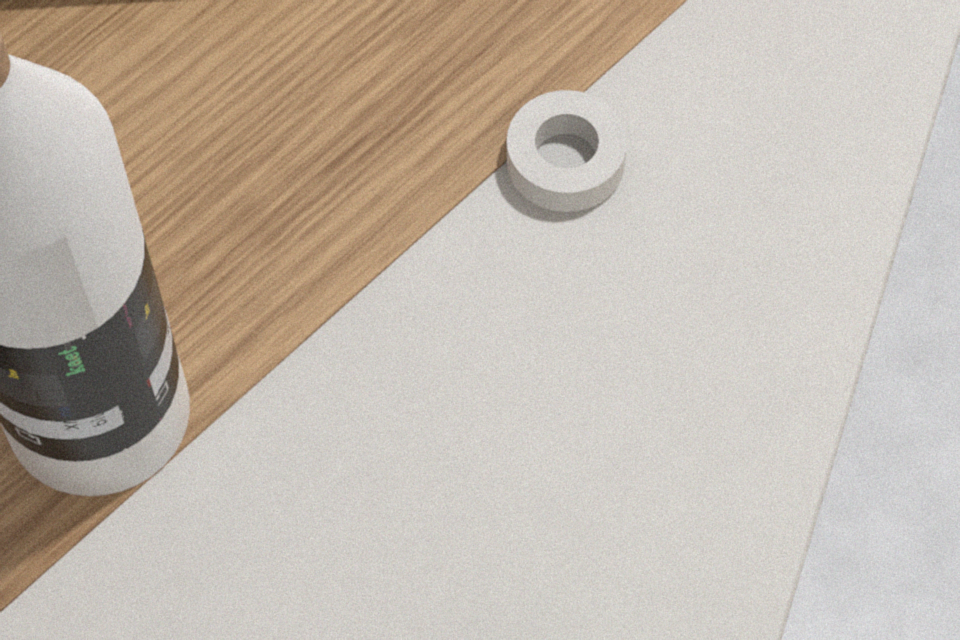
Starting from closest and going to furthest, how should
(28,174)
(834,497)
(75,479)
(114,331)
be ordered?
(28,174), (114,331), (75,479), (834,497)

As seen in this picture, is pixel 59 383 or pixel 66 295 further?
pixel 59 383

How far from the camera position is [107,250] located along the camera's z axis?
90.6cm

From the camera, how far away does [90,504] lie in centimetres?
107.3

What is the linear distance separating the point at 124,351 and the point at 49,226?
117 mm

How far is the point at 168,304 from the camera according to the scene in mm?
1121

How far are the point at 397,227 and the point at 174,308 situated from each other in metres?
0.118

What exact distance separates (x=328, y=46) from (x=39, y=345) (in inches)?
12.36

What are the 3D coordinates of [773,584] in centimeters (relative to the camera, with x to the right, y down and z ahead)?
(13.5, 12.2, 105.4)

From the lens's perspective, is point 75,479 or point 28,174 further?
point 75,479

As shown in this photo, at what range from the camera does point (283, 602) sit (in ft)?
3.452

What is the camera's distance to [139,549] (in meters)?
1.065

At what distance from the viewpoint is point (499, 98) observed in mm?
1174

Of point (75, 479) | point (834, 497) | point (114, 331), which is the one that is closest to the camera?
point (114, 331)

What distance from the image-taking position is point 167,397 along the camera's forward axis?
104.3 cm

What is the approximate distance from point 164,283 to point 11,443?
0.383ft

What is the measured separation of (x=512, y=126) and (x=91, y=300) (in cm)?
29.5

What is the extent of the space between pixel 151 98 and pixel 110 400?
0.234 m

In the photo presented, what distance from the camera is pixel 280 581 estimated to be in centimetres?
105.7

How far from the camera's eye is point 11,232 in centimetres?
86.3

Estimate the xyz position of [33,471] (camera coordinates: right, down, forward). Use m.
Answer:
(-0.210, 0.071, 1.071)

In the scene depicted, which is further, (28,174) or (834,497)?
(834,497)

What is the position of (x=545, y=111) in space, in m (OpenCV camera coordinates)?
(0.033, -0.105, 1.148)
